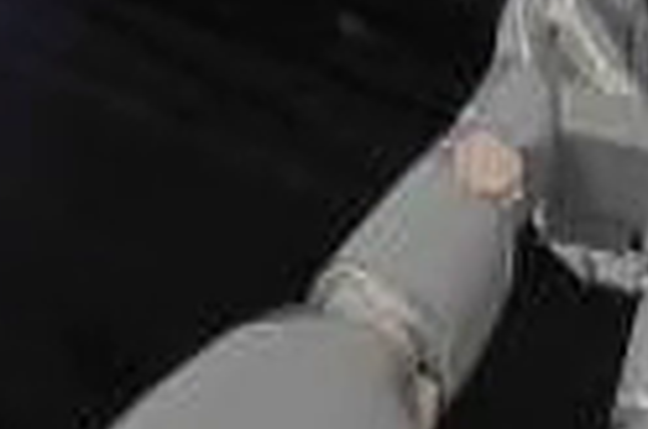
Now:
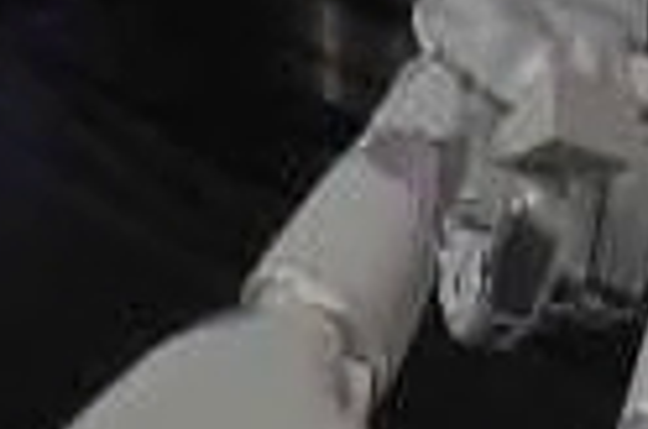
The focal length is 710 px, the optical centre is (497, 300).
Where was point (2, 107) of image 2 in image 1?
[12, 19]
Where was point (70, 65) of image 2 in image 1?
out of view
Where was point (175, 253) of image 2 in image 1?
[199, 133]
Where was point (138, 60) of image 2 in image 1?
out of view
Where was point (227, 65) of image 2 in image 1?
out of view
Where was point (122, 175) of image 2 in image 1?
[139, 65]
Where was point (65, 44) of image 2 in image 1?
out of view
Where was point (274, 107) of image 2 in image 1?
out of view
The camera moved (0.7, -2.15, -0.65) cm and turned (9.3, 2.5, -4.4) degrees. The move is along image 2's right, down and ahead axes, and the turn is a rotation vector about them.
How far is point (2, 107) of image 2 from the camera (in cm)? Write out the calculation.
Match in image 1: (12, 19)
Lens distortion: too large to triangulate
Estimated depth ≈ 126.4 cm
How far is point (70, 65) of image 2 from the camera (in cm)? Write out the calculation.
Match in image 1: out of view, so can't triangulate
Estimated depth ≈ 145.4 cm
